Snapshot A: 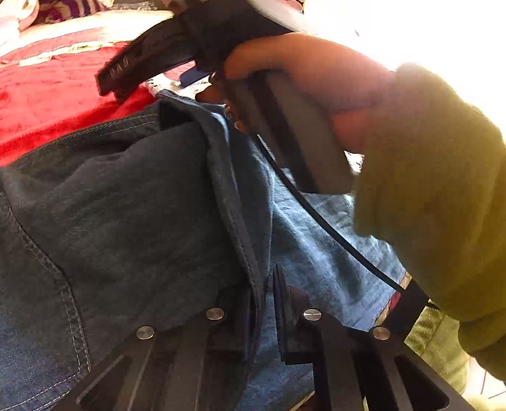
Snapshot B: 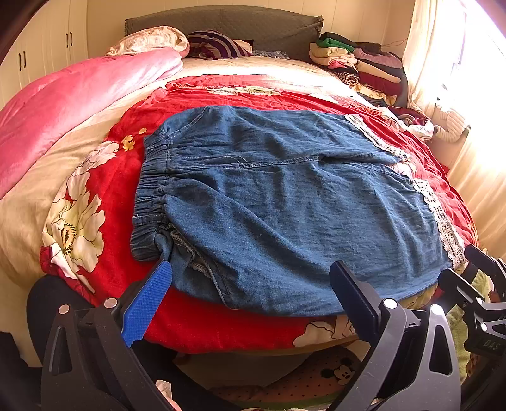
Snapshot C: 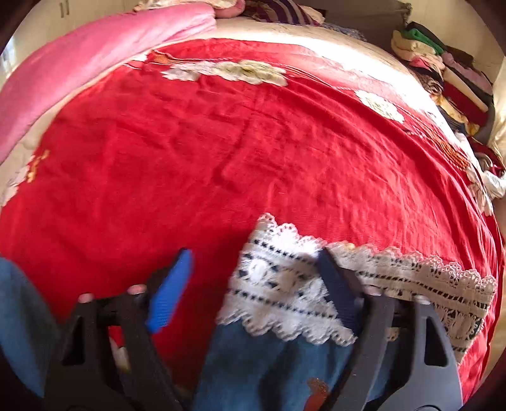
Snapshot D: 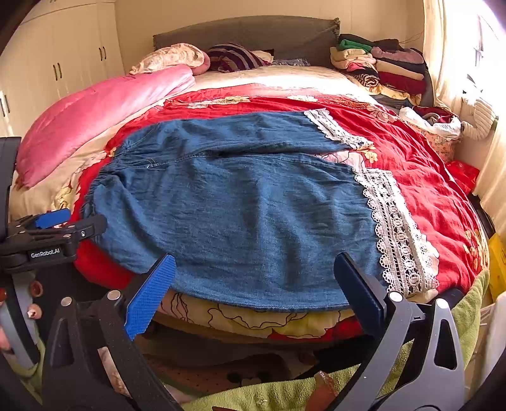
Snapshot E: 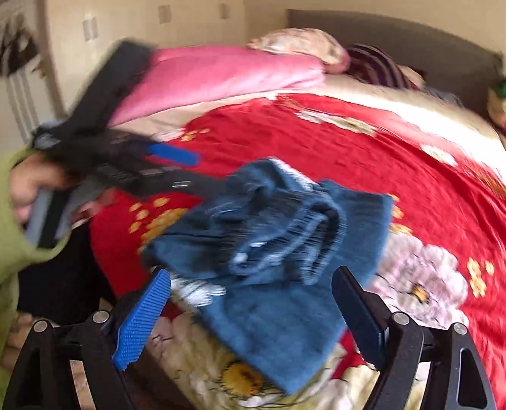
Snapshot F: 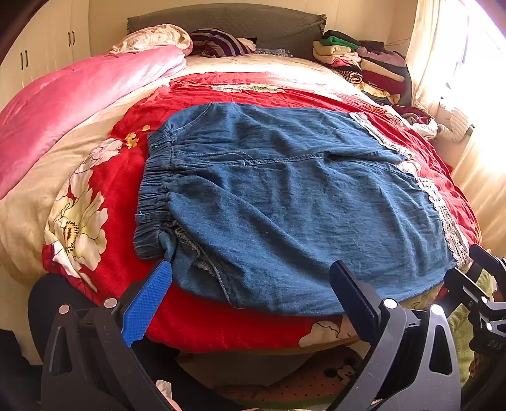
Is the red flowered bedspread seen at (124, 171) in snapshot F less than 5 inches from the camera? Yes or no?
no
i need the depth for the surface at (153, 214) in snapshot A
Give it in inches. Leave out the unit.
4.0
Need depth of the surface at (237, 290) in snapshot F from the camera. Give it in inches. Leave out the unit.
5.5
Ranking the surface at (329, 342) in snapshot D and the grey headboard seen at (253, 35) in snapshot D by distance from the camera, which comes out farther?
grey headboard seen at (253, 35) in snapshot D
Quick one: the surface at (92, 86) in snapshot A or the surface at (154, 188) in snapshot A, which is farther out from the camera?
surface at (92, 86) in snapshot A
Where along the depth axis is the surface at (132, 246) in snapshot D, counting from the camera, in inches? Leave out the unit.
7.8
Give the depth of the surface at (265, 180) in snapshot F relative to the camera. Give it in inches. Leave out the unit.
8.4
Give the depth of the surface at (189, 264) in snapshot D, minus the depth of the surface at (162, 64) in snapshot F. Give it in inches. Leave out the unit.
-15.6
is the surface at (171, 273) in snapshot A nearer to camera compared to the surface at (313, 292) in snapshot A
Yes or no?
yes
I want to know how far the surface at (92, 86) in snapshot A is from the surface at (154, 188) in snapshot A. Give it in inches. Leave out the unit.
7.7
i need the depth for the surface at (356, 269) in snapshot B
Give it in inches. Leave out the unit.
6.9
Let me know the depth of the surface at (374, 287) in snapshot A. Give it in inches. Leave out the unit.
6.9
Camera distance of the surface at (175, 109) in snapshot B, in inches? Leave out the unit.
13.2
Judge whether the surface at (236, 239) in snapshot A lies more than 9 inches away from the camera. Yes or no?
no
